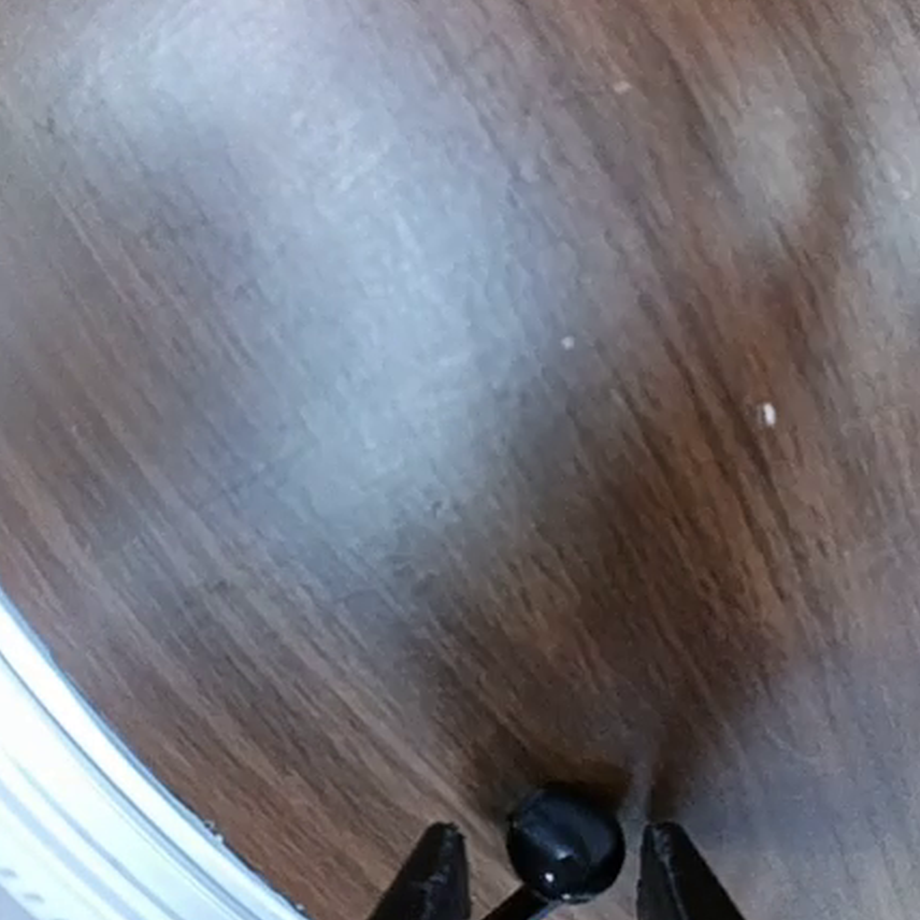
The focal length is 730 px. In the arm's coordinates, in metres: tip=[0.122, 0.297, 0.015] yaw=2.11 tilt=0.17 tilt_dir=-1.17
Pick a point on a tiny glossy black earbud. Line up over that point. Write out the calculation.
Tiny glossy black earbud: at (566, 845)
Going straight down, the gripper lands at: (553, 860)
Gap right in the image: about 0.002 m
Gap up in the image: about 0.007 m
Image right, in the arm's axes = (cos(yaw), sin(yaw)) = (cos(2.11), sin(2.11)) = (-0.513, 0.858)
Image up, in the arm's axes = (-sin(yaw), cos(yaw)) = (-0.858, -0.513)
Move = gap right * image right + gap up * image up = 0.002 * (-0.513, 0.858) + 0.007 * (-0.858, -0.513) = (-0.007, -0.002) m
Goal = tip + move = (0.122, 0.297) + (-0.007, -0.002) = (0.115, 0.295) m
Distance to move = sqrt((-0.007)^2 + (-0.002)^2) = 0.007 m
Lined up already (within 0.02 m)? 0.007 < 0.02, so yes
